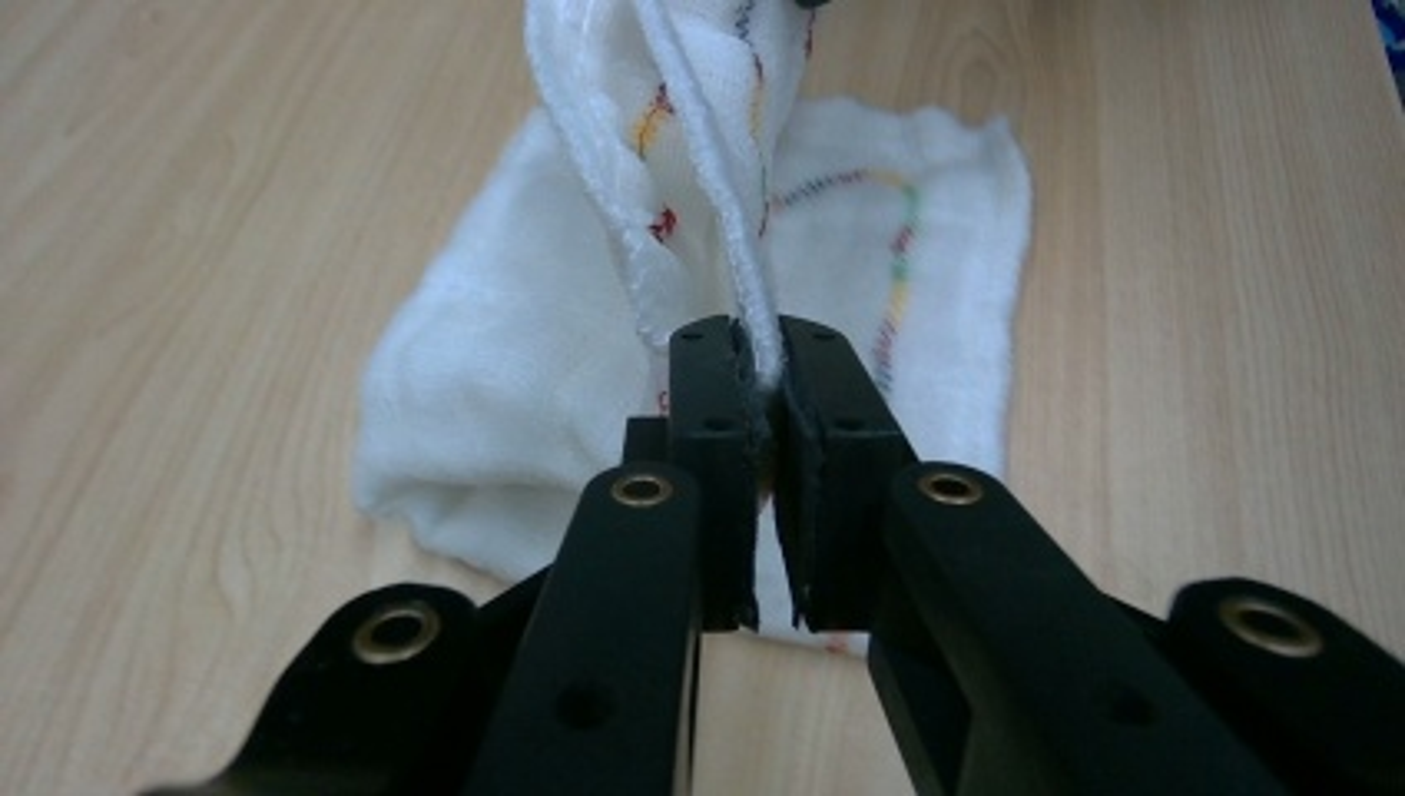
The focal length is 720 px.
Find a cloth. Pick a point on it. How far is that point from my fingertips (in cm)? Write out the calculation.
Where the fingertips would meet: pixel (734, 367), depth ≈ 10.8 cm
Cloth: pixel (694, 197), depth ≈ 10.3 cm
Ahead = object depth - fingertip depth = 10.3 - 10.8 = -0.5 cm
Right of the fingertips ≈ -0.6 cm
Down from the fingertips ≈ -2.4 cm
Straight-line distance = sqrt(ahead^2 + right^2 + down^2) = sqrt((-0.5)^2 + (-0.6)^2 + (-2.4)^2) = 2.5 cm
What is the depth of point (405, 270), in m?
0.208
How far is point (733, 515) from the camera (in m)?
0.082
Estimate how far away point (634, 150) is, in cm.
10.5
